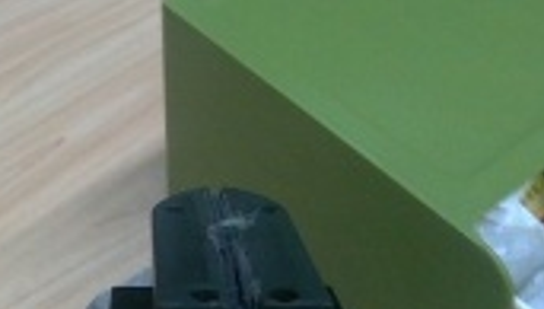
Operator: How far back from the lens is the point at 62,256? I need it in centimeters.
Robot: 30
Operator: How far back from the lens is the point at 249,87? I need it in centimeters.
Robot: 21
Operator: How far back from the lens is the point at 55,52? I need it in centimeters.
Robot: 40
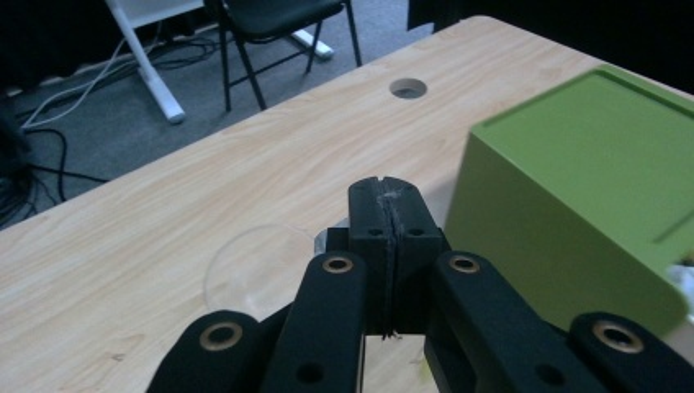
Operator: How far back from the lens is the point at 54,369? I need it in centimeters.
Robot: 26
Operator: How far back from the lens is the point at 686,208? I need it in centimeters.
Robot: 18
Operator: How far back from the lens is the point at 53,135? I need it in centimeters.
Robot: 141
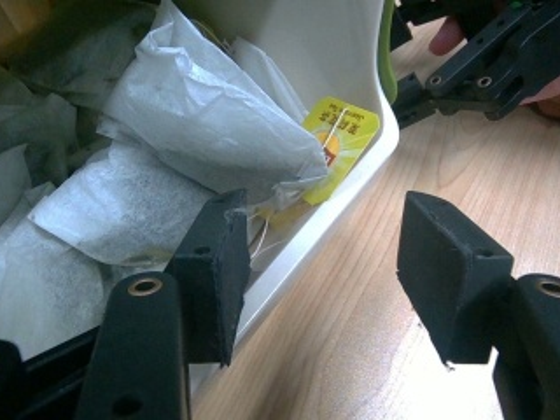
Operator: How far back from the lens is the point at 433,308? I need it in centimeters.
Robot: 8
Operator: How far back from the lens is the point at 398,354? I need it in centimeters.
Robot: 14
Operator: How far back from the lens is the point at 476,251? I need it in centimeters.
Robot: 7
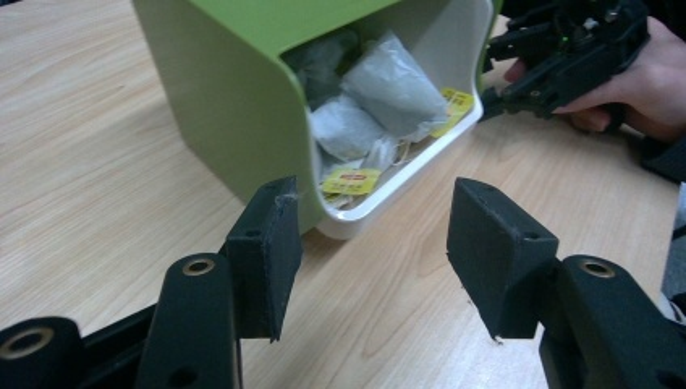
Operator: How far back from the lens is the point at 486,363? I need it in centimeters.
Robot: 18
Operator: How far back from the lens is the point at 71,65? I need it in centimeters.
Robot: 30
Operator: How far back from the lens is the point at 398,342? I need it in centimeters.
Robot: 19
